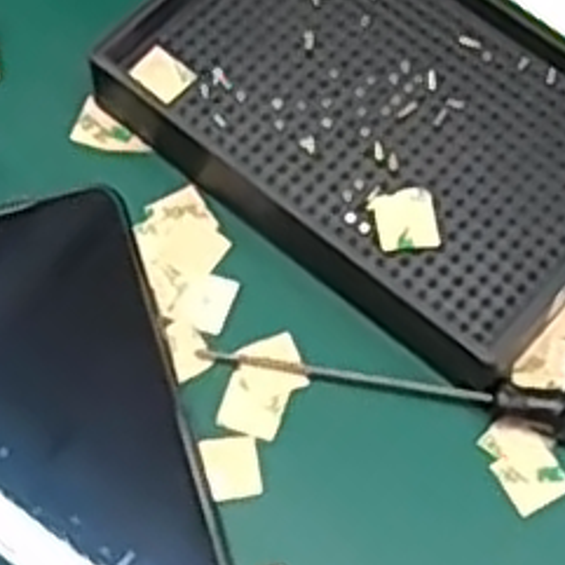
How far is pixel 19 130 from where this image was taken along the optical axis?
1.221ft

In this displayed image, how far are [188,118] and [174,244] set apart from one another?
0.035 m

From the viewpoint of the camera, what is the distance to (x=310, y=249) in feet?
1.161

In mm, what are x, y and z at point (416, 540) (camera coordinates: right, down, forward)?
(32, 63, 328)

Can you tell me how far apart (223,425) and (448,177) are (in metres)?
0.088

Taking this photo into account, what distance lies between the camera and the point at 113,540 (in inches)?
12.45

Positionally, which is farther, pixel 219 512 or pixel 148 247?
pixel 148 247

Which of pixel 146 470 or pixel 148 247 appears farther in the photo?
pixel 148 247

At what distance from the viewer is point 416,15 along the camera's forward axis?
37.5 cm

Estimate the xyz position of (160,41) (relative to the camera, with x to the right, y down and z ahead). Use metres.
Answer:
(-0.033, -0.066, 0.372)

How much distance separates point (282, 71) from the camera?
0.368 m

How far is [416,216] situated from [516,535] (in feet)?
0.276

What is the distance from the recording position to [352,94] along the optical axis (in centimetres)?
36.6

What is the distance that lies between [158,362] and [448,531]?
8.2cm

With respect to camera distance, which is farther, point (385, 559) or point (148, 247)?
point (148, 247)

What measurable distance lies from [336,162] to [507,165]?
4.5cm

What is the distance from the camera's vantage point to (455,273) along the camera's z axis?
13.54 inches

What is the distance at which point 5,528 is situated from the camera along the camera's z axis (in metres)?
0.315

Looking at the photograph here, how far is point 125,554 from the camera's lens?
1.031 ft

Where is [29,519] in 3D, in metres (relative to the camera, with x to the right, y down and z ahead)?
(-0.059, 0.055, 0.317)
